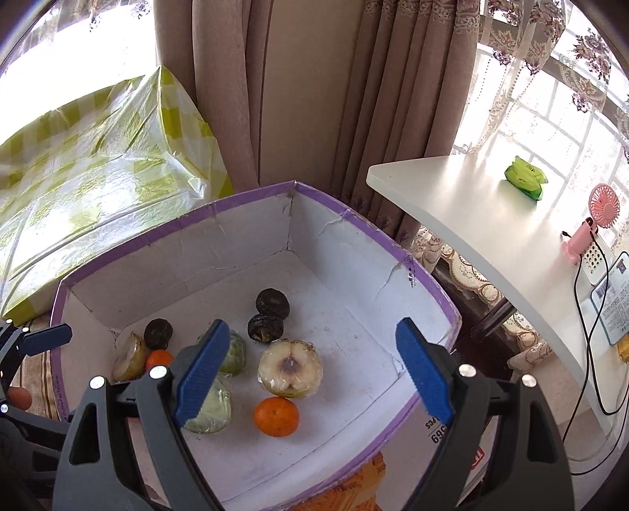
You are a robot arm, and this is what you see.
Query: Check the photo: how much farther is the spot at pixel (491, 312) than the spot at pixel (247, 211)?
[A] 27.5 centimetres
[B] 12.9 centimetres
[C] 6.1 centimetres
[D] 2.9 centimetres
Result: [A] 27.5 centimetres
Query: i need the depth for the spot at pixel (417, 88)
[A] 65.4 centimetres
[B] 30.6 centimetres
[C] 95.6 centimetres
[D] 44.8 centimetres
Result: [D] 44.8 centimetres
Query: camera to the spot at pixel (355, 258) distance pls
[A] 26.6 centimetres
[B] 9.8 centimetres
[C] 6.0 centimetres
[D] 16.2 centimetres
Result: [A] 26.6 centimetres
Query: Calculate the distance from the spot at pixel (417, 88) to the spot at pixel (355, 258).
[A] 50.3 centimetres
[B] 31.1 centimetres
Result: [A] 50.3 centimetres
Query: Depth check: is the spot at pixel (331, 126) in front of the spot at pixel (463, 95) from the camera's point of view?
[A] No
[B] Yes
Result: [A] No
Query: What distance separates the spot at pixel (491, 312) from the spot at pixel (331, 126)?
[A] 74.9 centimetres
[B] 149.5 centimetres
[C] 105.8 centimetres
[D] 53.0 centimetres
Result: [A] 74.9 centimetres
